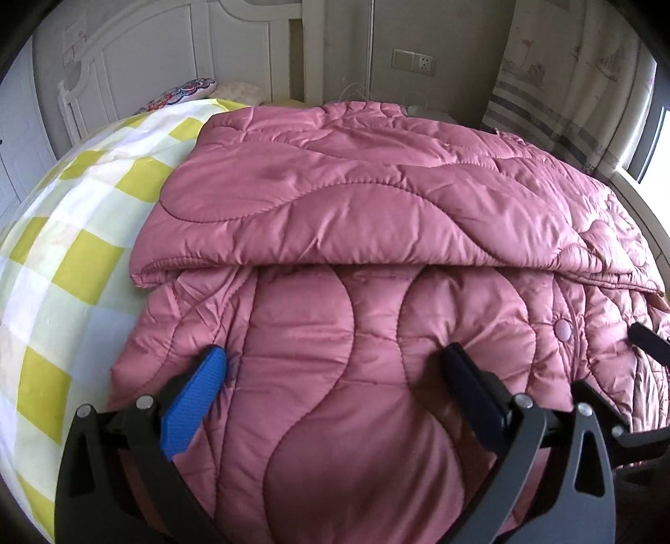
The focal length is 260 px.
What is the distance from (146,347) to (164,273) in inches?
1.63

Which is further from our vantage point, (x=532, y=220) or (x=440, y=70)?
(x=440, y=70)

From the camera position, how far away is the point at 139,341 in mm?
89

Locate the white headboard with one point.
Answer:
(138, 55)

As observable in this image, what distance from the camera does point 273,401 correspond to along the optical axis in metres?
0.090

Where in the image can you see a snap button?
(562,329)

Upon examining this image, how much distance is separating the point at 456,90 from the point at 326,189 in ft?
3.708

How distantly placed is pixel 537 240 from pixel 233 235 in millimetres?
151

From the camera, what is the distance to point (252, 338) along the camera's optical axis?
0.103m

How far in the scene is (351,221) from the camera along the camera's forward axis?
0.107 meters

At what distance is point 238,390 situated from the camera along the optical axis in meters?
0.091

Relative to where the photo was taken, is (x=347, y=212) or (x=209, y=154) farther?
(x=209, y=154)

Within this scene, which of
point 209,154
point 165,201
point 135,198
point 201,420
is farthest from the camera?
point 135,198

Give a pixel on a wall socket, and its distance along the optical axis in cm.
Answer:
[413, 61], 72.6 cm

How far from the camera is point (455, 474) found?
0.070 meters

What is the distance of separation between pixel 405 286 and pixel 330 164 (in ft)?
0.238

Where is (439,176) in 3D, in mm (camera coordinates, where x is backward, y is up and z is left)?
(-119, 51, -54)

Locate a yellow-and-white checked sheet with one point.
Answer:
[71,268]

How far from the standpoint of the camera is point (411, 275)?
128 mm

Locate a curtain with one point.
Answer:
(574, 75)

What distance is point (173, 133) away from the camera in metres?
0.246

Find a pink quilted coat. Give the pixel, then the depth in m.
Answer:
(377, 234), 0.105 m

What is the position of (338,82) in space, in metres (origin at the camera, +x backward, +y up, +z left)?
(-0.821, 0.762, -0.015)
